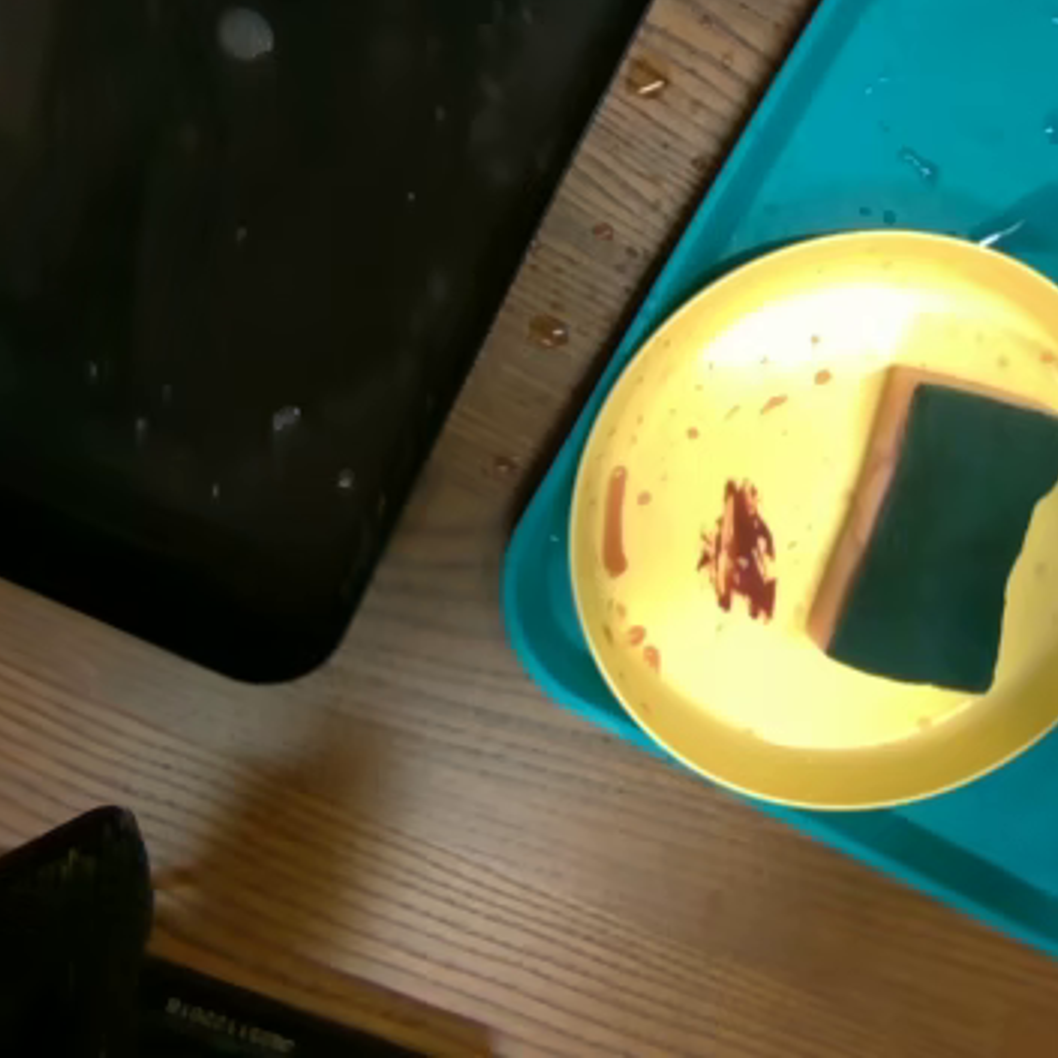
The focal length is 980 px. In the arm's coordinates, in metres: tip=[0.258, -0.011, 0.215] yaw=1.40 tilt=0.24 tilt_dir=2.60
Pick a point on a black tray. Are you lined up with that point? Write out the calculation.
Black tray: at (109, 247)
Spot straight below the gripper: (557, 470)
Gap right in the image: about -0.131 m
Gap up in the image: about 0.067 m
Image right, in the arm's axes = (cos(yaw), sin(yaw)) = (cos(1.40), sin(1.40)) = (0.170, 0.985)
Image up, in the arm's axes = (-sin(yaw), cos(yaw)) = (-0.985, 0.170)
Move = gap right * image right + gap up * image up = -0.131 * (0.170, 0.985) + 0.067 * (-0.985, 0.170) = (-0.088, -0.118) m
New position = tip + move = (0.258, -0.011) + (-0.088, -0.118) = (0.170, -0.129) m
Distance to move = sqrt((-0.088)^2 + (-0.118)^2) = 0.147 m
Lined up (within 0.02 m)? 0.147 >= 0.02, so no
